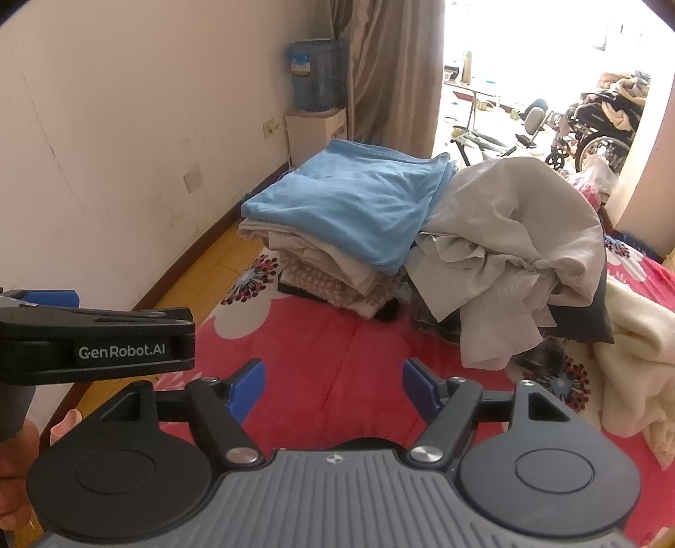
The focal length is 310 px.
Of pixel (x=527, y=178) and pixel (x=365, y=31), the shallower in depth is pixel (x=527, y=178).
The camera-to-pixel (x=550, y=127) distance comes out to 148.3 centimetres.
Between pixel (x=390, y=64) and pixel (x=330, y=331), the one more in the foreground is pixel (x=330, y=331).
